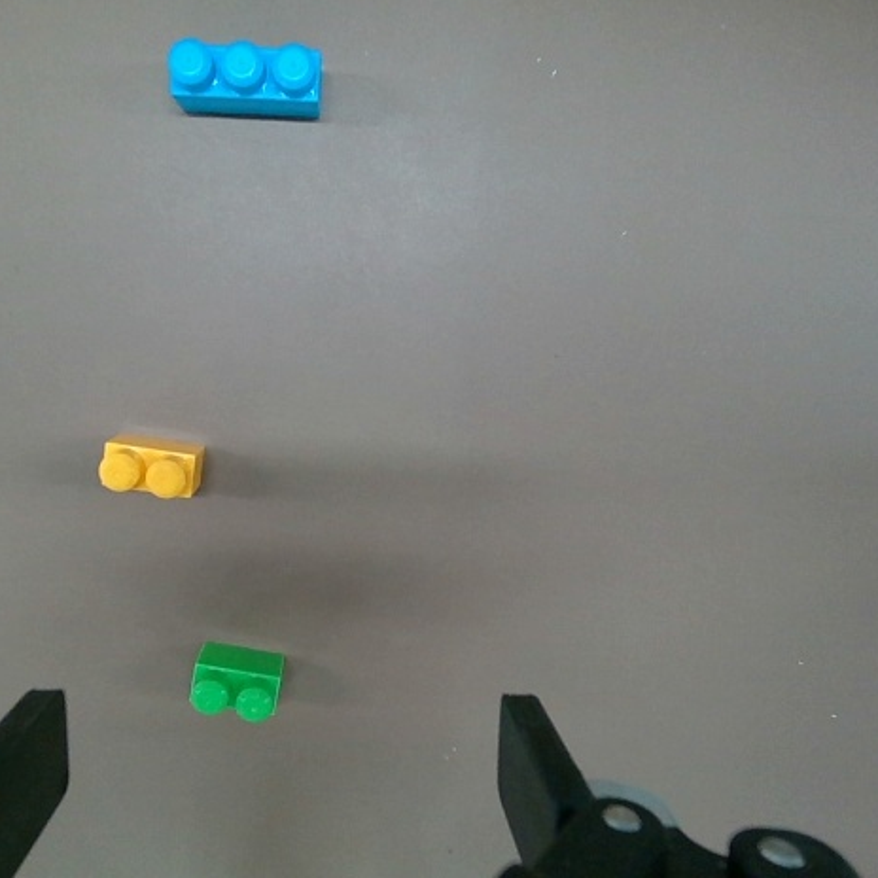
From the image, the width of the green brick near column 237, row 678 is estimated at 2.5 in.
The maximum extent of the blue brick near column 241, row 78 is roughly 3.7 in.
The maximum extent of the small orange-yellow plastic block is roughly 2.6 in.
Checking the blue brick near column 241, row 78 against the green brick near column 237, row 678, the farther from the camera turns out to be the green brick.
